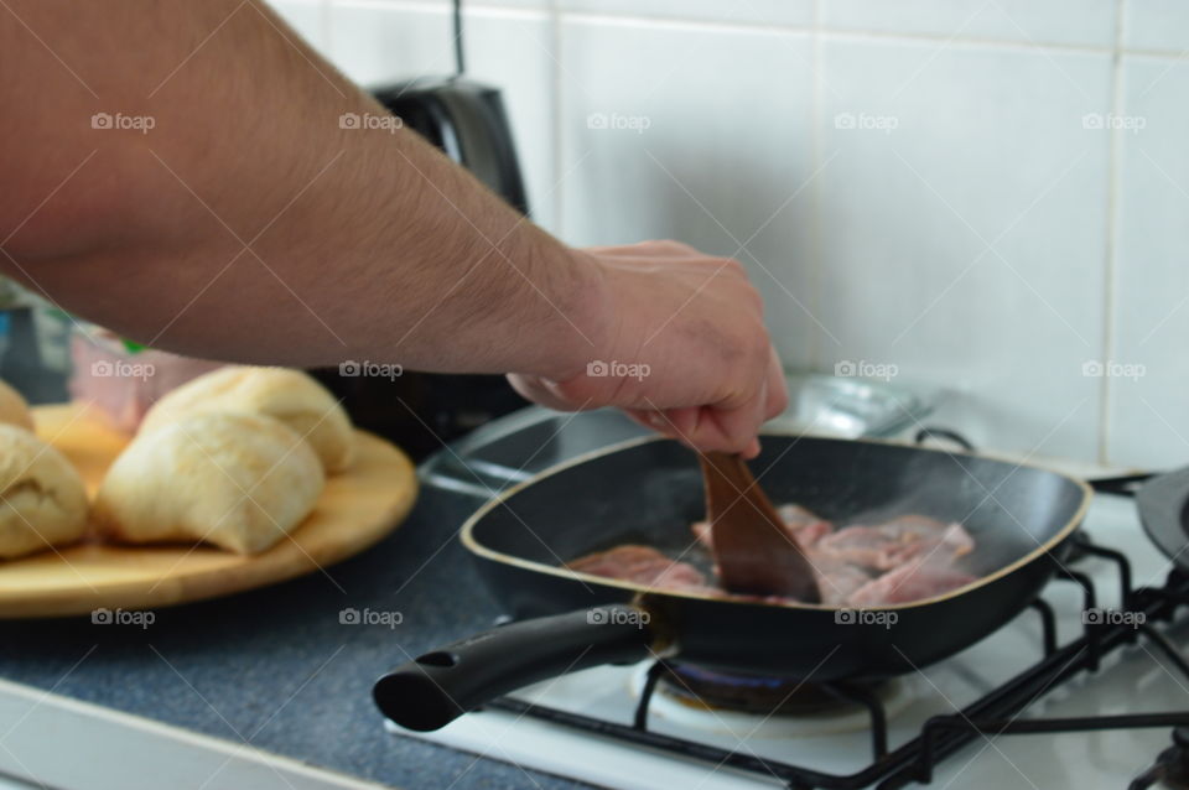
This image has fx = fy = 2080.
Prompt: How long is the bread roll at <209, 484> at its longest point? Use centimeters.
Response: The physical length of the bread roll at <209, 484> comes to roughly 11 cm.

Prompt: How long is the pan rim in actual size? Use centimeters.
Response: The maximum extent of the pan rim is roughly 26 cm.

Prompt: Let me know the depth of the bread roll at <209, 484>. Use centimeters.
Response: The bread roll at <209, 484> is at a depth of 97 cm.

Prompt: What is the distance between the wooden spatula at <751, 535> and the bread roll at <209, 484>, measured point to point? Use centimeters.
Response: Measured in 3D, the distance from the wooden spatula at <751, 535> to the bread roll at <209, 484> is 26 cm.

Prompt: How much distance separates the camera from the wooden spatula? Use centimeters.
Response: Judging by eye, the wooden spatula is 92 cm from the camera.

